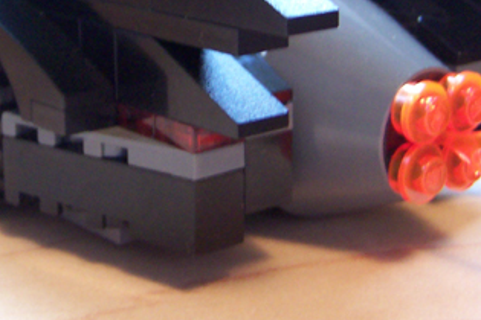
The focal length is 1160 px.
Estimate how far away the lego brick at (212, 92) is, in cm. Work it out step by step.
Opposite edges: (119, 64), (287, 113)
True size ≈ 2.1 cm
Size in pixels = √((287 - 119)² + (113 - 64)²) = 175 px
Depth = focal length × true size / size in pixels = 1160 × 2.1 / 175 = 13.9 cm
